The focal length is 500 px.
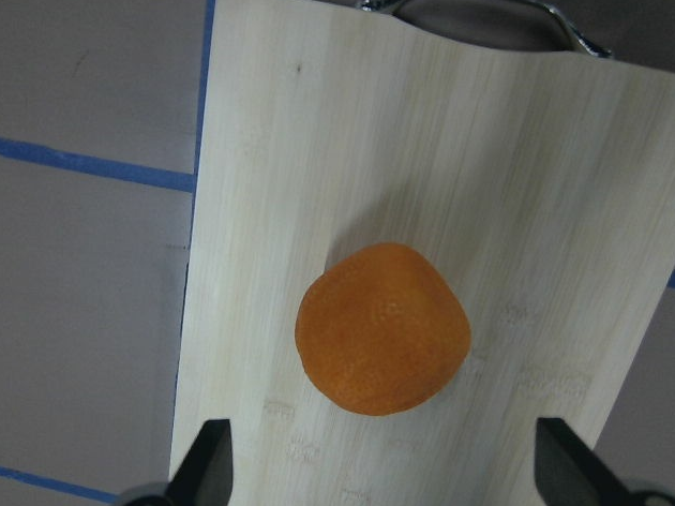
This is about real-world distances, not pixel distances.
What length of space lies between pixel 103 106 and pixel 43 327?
0.475 feet

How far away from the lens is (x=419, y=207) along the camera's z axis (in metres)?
0.249

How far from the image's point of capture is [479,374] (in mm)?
274

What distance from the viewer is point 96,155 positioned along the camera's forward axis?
26.8 centimetres

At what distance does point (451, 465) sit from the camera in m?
0.295

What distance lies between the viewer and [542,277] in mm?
253

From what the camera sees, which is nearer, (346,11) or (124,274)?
(346,11)

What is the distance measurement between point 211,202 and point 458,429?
188 mm

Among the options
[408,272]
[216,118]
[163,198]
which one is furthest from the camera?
[163,198]

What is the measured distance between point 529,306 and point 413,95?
4.85 inches

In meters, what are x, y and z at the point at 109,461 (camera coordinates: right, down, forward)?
(-0.154, 0.141, 0.337)

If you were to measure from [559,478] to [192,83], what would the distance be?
0.229 m

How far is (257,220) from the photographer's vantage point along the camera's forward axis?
260mm

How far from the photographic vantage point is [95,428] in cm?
32.9

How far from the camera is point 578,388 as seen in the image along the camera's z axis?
270 mm

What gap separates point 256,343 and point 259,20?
168mm

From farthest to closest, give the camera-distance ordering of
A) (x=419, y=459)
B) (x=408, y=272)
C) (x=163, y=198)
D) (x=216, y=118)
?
1. (x=419, y=459)
2. (x=163, y=198)
3. (x=216, y=118)
4. (x=408, y=272)

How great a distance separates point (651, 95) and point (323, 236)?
0.165m

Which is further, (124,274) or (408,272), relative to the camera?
(124,274)

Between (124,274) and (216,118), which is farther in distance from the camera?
(124,274)

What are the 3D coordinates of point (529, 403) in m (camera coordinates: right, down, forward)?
(0.107, 0.084, 0.276)

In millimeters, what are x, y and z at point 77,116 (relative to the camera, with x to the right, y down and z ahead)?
(-137, -72, 262)

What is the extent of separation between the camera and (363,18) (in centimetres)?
22.5
